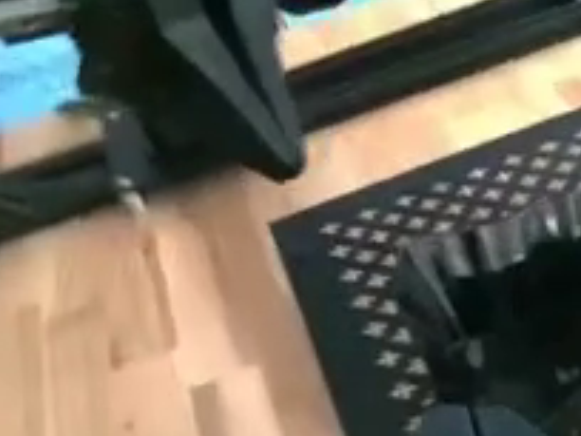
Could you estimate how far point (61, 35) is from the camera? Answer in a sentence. Point (61, 35) has a depth from the camera of 31.9 cm.
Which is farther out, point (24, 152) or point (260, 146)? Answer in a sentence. For point (24, 152) versus point (260, 146), the deeper object is point (24, 152).
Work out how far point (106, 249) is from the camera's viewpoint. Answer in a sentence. By my estimate, point (106, 249) is 68.0 cm from the camera.
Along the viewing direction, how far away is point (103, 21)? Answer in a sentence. The image puts point (103, 21) at a depth of 30.0 cm.
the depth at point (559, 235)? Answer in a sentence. The z-distance from the camera to point (559, 235) is 29.9 cm.
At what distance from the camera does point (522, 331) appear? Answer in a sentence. Measured from the camera, point (522, 331) is 29.7 cm away.
